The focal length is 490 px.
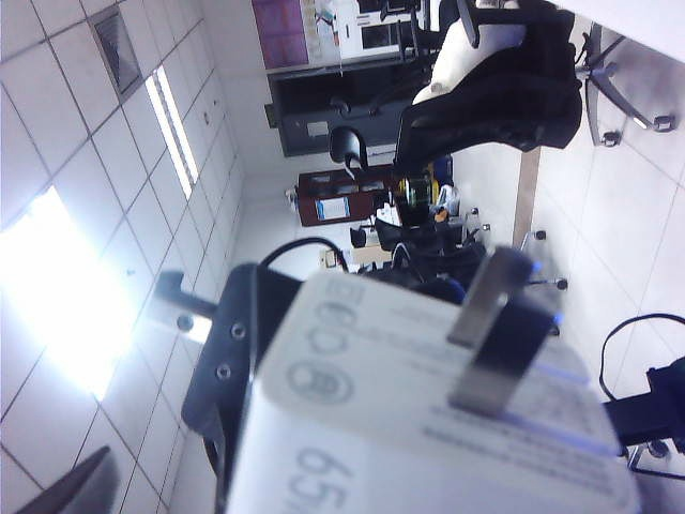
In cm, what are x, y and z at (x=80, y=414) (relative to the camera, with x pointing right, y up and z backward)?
(-152.0, -90.4, -277.4)

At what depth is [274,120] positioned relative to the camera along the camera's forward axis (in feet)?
21.071

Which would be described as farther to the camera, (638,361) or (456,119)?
(638,361)

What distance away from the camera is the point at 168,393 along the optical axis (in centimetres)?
398.8

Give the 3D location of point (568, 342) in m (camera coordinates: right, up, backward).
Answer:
(1.351, -0.531, -3.000)

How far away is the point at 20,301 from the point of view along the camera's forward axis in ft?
7.856

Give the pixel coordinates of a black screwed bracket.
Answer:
(223, 359)

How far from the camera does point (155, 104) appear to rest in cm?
428.4

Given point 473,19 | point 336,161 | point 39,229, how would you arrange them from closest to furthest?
1. point 473,19
2. point 336,161
3. point 39,229

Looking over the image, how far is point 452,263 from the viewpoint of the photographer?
3.570 metres

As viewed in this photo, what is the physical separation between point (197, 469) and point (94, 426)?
154.5cm

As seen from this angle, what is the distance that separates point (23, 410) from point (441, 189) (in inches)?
182.05

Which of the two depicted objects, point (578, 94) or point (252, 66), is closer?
point (578, 94)

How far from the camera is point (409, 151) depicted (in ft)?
5.978

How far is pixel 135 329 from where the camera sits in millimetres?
3519

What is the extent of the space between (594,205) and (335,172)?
180.64 inches

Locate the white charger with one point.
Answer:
(353,429)

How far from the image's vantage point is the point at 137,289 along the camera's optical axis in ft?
11.754

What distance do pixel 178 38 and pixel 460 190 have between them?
333.4 cm
